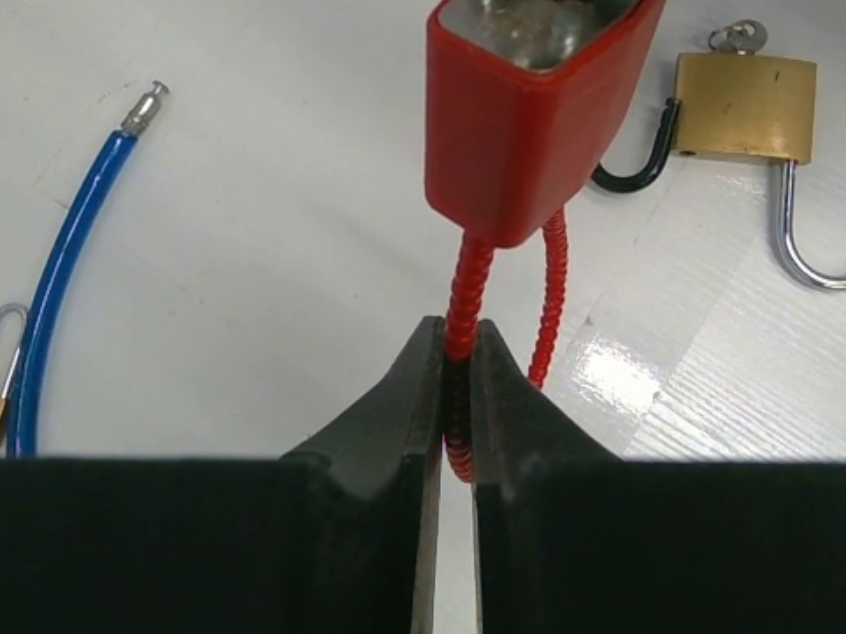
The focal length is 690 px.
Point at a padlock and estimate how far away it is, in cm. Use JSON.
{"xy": [746, 104], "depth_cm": 33.0}
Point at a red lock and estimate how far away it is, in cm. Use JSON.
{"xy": [532, 74], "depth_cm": 7.0}
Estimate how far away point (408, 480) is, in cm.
6.7
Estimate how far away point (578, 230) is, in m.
0.34
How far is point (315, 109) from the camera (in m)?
0.37
